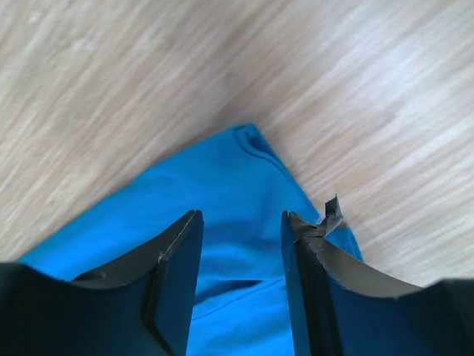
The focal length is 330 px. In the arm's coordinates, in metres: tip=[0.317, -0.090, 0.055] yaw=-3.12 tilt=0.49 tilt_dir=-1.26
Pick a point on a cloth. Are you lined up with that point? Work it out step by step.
Cloth: at (231, 177)
Going straight down, the gripper lands at: (252, 182)
Gap right in the picture ≈ -0.012 m
Gap up in the picture ≈ 0.002 m
Picture right, in the arm's axes = (cos(yaw), sin(yaw)) = (cos(-3.12), sin(-3.12)) = (-1.000, -0.022)
Picture up, in the arm's axes = (-sin(yaw), cos(yaw)) = (0.022, -1.000)
Move = gap right × picture right + gap up × picture up = -0.012 × (-1.000, -0.022) + 0.002 × (0.022, -1.000) = (0.012, -0.002) m
Goal = tip + move = (0.317, -0.090) + (0.012, -0.002) = (0.329, -0.092) m
Length of the move = √(0.012² + (-0.002)²) = 0.012 m
Lined up (within 0.02 m)? 0.012 < 0.02, so yes
